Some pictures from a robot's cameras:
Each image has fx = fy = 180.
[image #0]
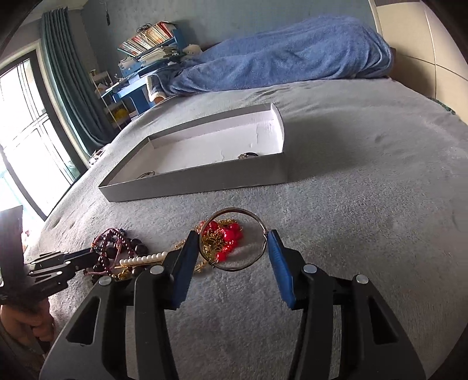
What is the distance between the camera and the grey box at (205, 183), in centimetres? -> 20.0 centimeters
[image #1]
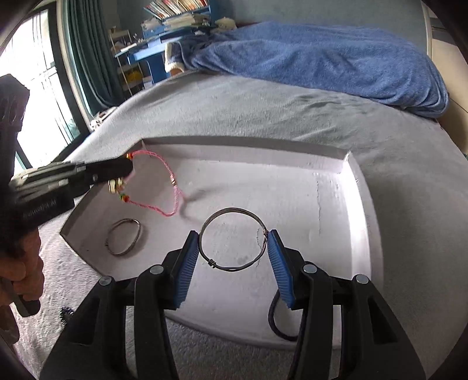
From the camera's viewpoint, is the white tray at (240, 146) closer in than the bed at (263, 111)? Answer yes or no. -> yes
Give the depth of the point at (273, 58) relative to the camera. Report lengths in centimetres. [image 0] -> 67.4 centimeters
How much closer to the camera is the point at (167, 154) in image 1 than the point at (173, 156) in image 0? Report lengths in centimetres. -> 7.3 centimeters
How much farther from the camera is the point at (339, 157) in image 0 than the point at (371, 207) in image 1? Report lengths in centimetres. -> 7.7 centimeters
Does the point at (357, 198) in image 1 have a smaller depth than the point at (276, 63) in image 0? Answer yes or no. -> yes
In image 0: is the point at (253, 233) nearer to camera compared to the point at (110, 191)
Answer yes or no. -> yes
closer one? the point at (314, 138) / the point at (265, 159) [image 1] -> the point at (265, 159)
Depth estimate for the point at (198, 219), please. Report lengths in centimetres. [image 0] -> 18.2 centimeters
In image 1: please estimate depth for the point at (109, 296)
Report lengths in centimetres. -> 5.3 centimeters
